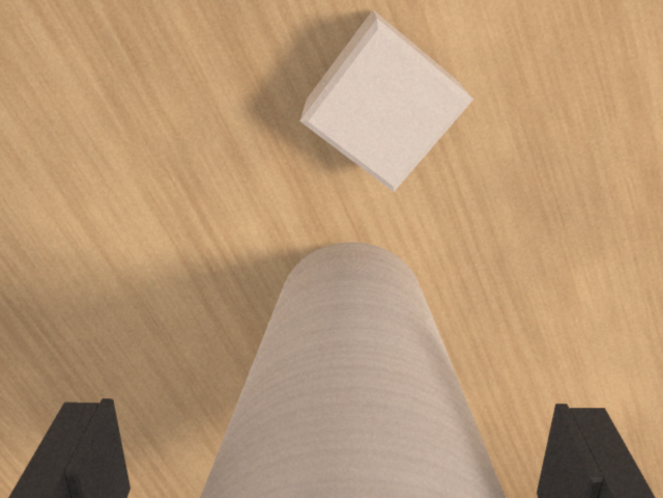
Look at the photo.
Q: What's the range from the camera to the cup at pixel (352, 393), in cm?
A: 11.2 centimeters.
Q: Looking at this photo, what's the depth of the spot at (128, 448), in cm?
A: Approximately 22.7 centimeters.
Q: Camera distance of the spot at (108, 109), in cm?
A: 17.4 centimeters, roughly.
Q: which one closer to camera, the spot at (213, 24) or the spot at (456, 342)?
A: The spot at (213, 24) is nearer.
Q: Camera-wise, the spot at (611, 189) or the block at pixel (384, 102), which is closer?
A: I'd say the block at pixel (384, 102).
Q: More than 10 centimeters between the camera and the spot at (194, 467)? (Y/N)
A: Y
